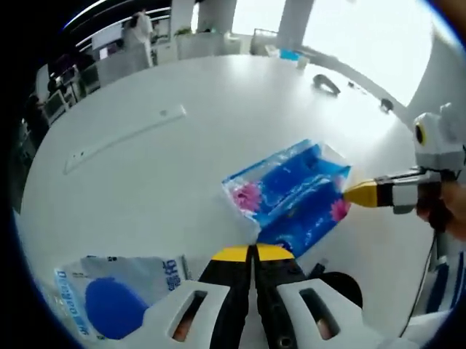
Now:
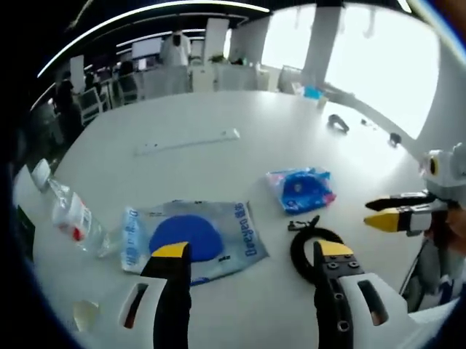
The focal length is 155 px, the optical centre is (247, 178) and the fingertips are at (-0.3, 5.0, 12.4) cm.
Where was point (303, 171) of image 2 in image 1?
[279, 157]
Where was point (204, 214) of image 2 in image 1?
[126, 275]
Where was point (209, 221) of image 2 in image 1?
[130, 288]
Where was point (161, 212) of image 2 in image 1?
[82, 273]
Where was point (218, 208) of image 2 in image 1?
[139, 266]
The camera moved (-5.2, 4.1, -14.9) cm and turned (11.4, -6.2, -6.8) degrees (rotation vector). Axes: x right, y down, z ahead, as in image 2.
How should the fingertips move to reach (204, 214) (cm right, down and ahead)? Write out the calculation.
In image 1: (126, 275)
Lens distortion: too large to triangulate
Estimated depth ≈ 23.1 cm
Right of the camera ≈ -6.7 cm
Down from the camera ≈ 5.6 cm
From the fingertips = (right, down, depth) − fingertips = (-6.7, 5.6, 23.1) − (-0.3, 5.0, 12.4) = (-6.4, 0.6, 10.7) cm
Between the fingers? no
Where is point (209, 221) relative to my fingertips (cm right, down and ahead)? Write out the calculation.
In image 1: (130, 288)
Lens distortion: too large to triangulate
Estimated depth ≈ 22.4 cm
Right of the camera ≈ -5.8 cm
Down from the camera ≈ 6.5 cm
From the fingertips = (right, down, depth) − fingertips = (-5.8, 6.5, 22.4) − (-0.3, 5.0, 12.4) = (-5.5, 1.5, 10.0) cm
Between the fingers? no
